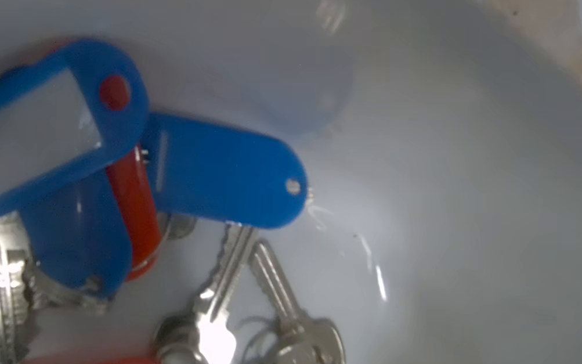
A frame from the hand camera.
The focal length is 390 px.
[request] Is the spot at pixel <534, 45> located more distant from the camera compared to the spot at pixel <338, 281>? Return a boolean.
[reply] True
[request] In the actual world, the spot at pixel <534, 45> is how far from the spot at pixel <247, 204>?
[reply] 10.5 centimeters.
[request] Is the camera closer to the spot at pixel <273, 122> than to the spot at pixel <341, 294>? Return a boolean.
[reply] True
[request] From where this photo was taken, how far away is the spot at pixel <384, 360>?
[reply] 14.4 centimeters.
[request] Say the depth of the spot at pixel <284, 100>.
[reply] 11.0 centimeters.
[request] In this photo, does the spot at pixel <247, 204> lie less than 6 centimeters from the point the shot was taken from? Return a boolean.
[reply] False
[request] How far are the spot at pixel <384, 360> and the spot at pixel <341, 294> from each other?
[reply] 3.1 centimeters.
